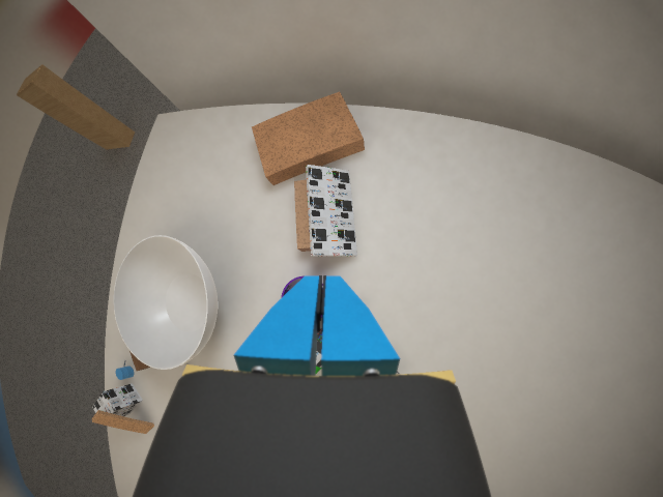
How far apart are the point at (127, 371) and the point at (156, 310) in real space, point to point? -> 7.2 inches
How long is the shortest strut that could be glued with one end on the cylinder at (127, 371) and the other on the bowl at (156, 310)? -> 5.4 inches
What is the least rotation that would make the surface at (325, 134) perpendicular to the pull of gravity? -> 0 degrees
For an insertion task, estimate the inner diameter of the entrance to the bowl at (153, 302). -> 8.8 inches
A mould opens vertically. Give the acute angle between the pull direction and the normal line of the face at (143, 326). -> 60 degrees
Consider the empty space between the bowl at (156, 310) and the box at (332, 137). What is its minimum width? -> 6.9 inches
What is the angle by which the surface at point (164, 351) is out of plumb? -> 30 degrees
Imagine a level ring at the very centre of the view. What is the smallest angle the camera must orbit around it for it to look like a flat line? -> 77 degrees
